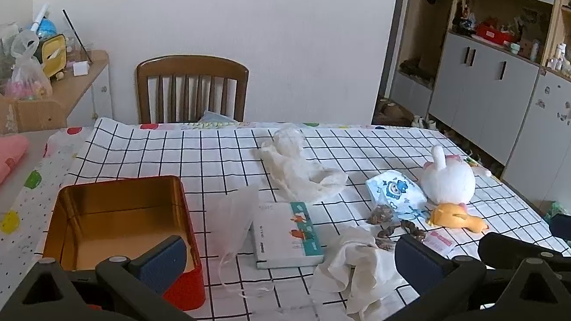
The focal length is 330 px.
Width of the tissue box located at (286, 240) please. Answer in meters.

Just about 0.083 meters.

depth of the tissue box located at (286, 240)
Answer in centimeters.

It's about 41.2 centimeters away.

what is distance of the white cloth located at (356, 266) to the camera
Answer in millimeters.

Estimated at 378 millimeters.

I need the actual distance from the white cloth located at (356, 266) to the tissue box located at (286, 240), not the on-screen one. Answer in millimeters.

About 96 millimeters.

